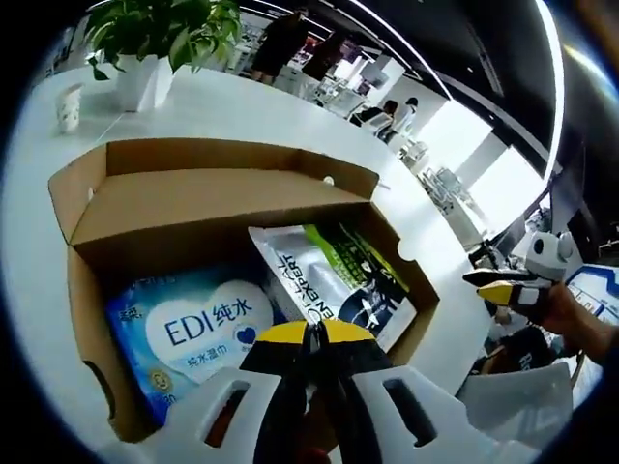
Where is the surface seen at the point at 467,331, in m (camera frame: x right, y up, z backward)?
(0.385, -0.257, -0.369)

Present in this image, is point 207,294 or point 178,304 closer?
point 178,304

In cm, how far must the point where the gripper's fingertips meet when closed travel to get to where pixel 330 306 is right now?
1.6

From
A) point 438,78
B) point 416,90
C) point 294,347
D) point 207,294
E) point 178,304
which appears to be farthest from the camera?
point 416,90

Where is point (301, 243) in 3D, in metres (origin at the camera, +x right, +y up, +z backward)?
(-0.013, -0.010, -0.168)

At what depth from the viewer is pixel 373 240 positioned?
24.3 cm

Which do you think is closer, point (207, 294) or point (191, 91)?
point (207, 294)

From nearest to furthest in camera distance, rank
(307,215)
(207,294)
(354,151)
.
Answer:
(207,294) → (307,215) → (354,151)

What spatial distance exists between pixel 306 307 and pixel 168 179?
0.182 meters

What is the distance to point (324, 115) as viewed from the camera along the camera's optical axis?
81.8cm

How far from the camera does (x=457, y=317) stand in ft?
1.242

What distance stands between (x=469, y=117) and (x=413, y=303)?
19.867ft

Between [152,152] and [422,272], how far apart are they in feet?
1.129

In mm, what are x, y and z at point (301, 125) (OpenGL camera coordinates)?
(-48, 322, -564)

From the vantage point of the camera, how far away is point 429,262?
45.5 cm

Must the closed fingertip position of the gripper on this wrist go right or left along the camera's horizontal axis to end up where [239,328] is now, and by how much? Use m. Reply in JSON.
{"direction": "left", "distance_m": 0.058}

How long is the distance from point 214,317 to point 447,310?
17.96 inches

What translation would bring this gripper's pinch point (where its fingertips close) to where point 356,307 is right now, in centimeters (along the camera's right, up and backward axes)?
(3.3, -1.0, -2.5)

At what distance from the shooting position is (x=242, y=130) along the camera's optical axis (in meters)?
0.373

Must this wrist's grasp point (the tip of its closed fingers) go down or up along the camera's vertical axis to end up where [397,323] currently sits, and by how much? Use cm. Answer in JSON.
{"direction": "down", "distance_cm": 4.2}

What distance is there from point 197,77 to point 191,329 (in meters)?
0.774

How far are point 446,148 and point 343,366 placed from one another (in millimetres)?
5808

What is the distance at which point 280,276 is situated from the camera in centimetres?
13.1

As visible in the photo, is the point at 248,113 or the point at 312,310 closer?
the point at 312,310

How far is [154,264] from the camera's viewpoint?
109 millimetres

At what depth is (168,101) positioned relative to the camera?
0.308 meters

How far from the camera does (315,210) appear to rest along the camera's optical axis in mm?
185
